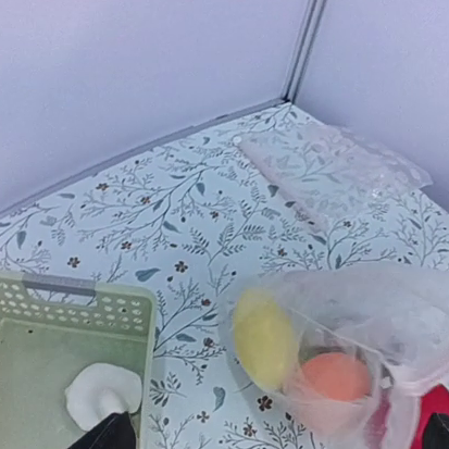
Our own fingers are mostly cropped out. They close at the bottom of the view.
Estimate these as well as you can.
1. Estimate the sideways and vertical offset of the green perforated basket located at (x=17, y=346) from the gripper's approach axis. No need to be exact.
left 29 cm, then down 15 cm
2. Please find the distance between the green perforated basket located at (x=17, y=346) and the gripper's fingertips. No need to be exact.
38 cm
